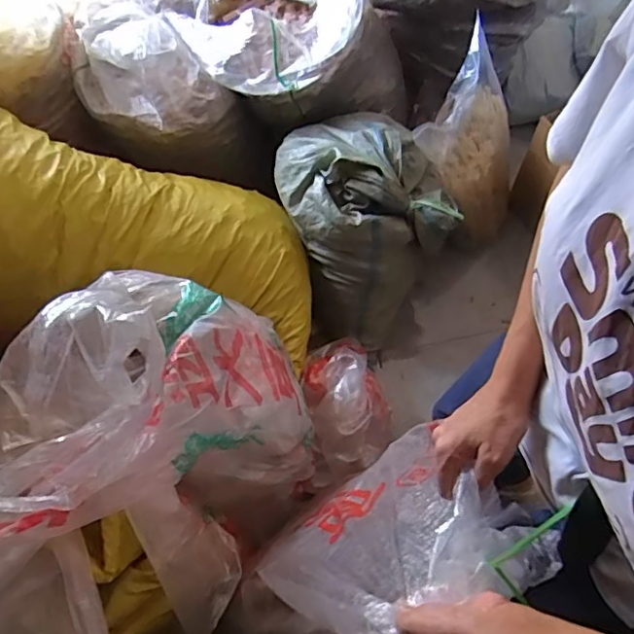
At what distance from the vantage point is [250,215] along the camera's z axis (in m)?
1.22

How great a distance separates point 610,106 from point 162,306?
0.80 metres

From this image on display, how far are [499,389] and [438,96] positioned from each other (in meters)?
1.35

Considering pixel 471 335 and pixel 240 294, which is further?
pixel 471 335

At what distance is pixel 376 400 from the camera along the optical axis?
1233 mm

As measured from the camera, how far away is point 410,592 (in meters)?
0.48

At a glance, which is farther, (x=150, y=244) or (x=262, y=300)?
(x=262, y=300)

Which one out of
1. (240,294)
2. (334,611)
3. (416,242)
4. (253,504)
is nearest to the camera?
(334,611)

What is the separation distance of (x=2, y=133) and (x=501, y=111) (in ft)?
3.75

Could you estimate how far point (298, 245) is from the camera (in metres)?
1.27

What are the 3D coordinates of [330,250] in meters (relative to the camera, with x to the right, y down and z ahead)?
(0.029, -0.146, 1.234)

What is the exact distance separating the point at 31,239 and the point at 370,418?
0.73 m

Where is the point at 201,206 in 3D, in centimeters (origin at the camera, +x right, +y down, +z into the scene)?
(-24.1, -23.1, 117.5)

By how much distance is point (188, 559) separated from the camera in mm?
859

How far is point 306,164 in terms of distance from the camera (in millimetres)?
1189

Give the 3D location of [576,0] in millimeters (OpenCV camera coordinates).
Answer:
(630, -770, 1366)

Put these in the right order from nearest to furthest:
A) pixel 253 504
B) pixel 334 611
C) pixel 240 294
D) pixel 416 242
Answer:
pixel 334 611 → pixel 253 504 → pixel 240 294 → pixel 416 242

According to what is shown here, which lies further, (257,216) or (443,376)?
(443,376)

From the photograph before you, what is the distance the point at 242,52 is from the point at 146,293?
0.60 metres

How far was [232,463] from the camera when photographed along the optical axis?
38.68 inches

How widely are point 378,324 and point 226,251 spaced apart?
1.409 ft

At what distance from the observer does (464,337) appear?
4.664 ft

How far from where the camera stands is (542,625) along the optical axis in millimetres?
386
